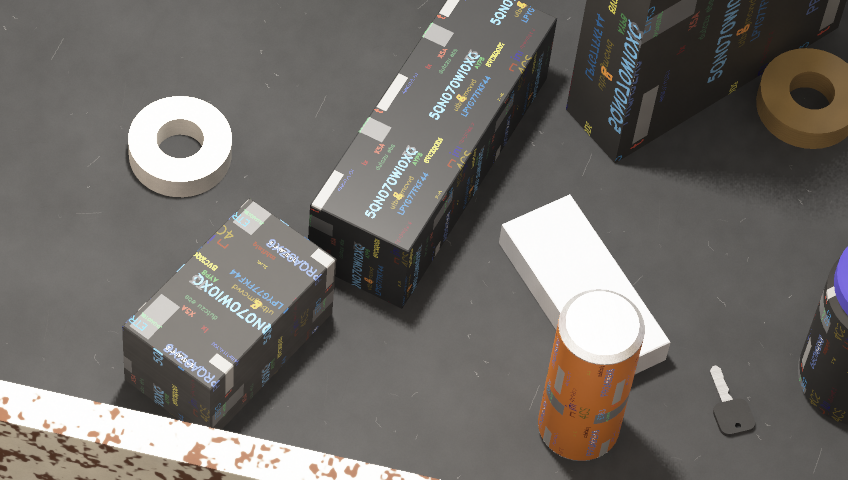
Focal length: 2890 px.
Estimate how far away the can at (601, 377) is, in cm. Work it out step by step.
Real span ≈ 5.2 cm
Edges: (549, 364), (631, 385)
Span in the image = √((631 − 549)² + (385 − 364)²) = 85 px
Distance from the camera = focal length × real span ÷ span in the image = 2890 × 5.2 ÷ 85 = 176.8 cm
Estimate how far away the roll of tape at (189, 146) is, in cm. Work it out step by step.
Real span ≈ 6.9 cm
Edges: (128, 146), (231, 146)
Span in the image = 231 − 128 = 103 px
Distance from the camera = focal length × real span ÷ span in the image = 2890 × 6.9 ÷ 103 = 193.6 cm
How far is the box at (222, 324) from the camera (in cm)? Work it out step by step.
Real span ≈ 14.3 cm
Edges: (152, 399), (305, 237)
Span in the image = √((305 − 152)² + (399 − 237)²) = 223 px
Distance from the camera = focal length × real span ÷ span in the image = 2890 × 14.3 ÷ 223 = 185.3 cm
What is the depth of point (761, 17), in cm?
195.5
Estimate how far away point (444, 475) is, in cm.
184.6
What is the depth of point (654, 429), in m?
1.874
